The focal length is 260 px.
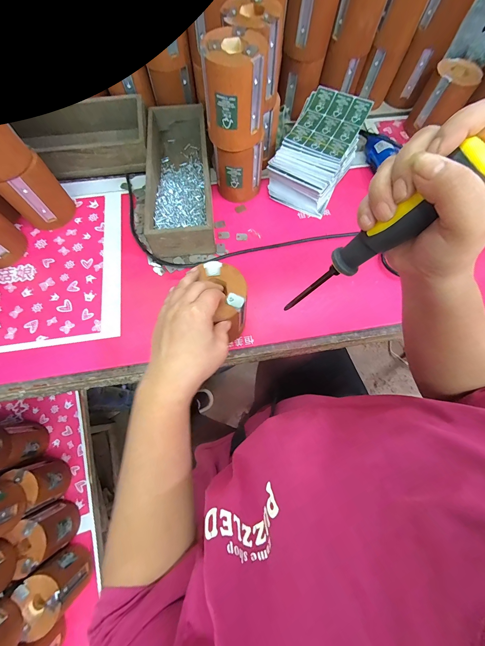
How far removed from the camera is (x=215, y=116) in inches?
13.67

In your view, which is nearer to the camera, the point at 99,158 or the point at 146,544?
the point at 146,544

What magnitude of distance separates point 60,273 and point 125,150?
0.239 metres

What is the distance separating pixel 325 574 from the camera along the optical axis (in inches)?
5.52

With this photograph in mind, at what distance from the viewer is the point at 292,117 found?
21.46 inches

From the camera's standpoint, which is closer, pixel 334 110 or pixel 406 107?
pixel 334 110

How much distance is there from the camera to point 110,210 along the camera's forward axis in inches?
18.64

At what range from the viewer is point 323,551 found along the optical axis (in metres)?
0.150

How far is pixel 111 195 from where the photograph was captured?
0.486m

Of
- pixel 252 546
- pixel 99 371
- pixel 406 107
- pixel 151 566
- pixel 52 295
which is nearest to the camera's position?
pixel 252 546

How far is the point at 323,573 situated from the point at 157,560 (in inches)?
5.15

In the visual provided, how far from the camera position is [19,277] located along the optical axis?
0.425 meters

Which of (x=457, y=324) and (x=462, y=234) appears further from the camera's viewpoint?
(x=457, y=324)

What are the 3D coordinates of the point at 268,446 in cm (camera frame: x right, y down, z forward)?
(2.3, 11.2, 23.6)

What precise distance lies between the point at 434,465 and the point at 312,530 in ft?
0.306

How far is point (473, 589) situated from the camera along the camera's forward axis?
12.0cm

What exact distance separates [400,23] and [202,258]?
1.703 feet

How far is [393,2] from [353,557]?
0.728 meters

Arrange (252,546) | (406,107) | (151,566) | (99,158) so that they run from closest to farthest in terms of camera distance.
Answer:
(252,546) < (151,566) < (99,158) < (406,107)

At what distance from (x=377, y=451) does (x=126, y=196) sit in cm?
54.3

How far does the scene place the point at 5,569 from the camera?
404 mm

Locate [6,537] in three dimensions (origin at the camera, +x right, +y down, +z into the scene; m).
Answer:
(-0.378, 0.344, 0.421)

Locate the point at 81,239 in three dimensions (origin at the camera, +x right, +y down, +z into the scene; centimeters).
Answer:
(-27.7, -14.3, 45.1)
